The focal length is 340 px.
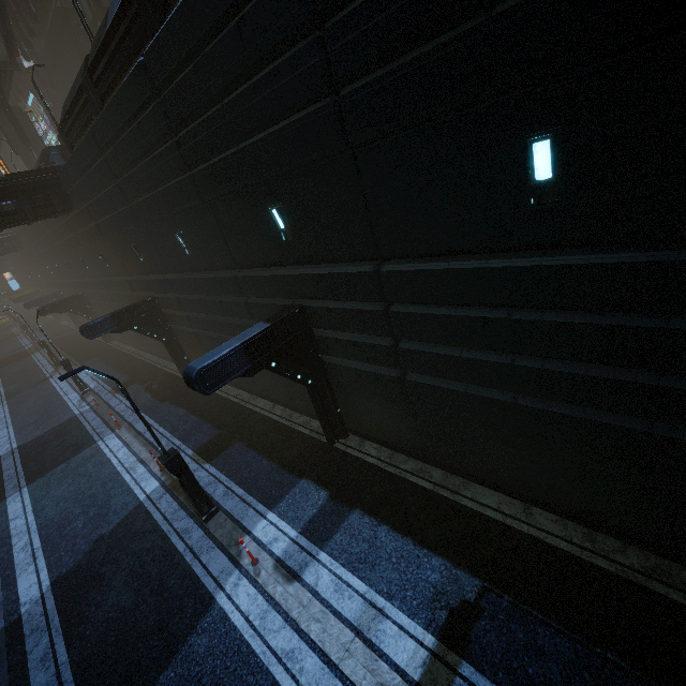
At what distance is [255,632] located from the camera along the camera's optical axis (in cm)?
723

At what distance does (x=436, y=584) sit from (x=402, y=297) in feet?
19.7

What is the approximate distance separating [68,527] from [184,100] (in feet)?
45.2

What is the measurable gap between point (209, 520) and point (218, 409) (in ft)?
20.6

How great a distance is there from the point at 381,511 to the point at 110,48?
1559cm

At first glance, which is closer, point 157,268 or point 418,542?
point 418,542

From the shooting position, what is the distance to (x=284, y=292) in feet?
33.0

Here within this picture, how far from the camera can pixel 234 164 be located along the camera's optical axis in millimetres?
8656

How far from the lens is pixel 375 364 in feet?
29.6

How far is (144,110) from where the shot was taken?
1037 centimetres

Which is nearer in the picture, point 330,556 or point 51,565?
point 330,556

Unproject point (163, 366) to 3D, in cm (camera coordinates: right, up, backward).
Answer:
(-1189, -153, -2272)

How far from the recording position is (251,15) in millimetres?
6277

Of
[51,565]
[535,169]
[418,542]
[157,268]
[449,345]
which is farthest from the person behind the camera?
[157,268]

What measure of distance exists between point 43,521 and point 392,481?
497 inches

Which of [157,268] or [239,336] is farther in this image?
[157,268]

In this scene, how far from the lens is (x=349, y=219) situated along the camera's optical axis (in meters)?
7.43

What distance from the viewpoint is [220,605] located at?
7.94 meters

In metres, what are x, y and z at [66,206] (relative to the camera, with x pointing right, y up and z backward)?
(-15.29, 7.57, -19.00)

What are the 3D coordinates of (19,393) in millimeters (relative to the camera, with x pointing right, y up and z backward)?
(-24379, -3841, -25875)

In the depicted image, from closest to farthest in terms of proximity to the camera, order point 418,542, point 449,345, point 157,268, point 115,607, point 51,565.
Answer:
point 449,345 → point 418,542 → point 115,607 → point 51,565 → point 157,268

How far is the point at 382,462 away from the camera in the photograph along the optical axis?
1036cm

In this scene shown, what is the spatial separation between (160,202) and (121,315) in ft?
24.4
